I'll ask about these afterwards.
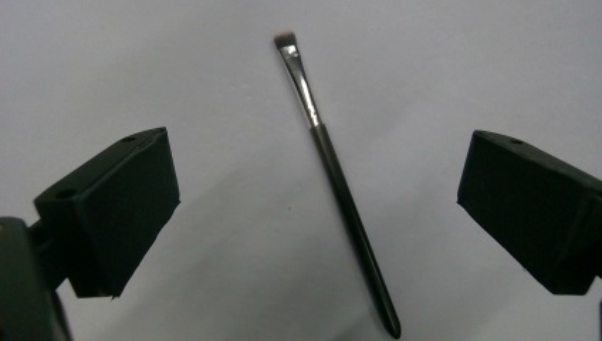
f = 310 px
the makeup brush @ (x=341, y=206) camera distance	14.3 cm
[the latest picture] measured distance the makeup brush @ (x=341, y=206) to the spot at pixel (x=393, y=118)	4.9 cm
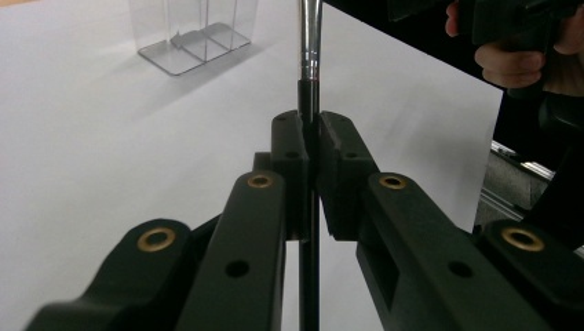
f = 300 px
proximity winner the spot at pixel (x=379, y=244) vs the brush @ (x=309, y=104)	The spot at pixel (x=379, y=244)
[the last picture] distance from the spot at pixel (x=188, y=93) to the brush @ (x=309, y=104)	21.5 cm
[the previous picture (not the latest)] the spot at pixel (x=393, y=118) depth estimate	14.8 cm
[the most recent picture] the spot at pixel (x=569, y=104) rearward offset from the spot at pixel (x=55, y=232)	15.2 cm
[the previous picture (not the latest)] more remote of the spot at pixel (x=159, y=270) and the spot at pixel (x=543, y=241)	The spot at pixel (x=159, y=270)
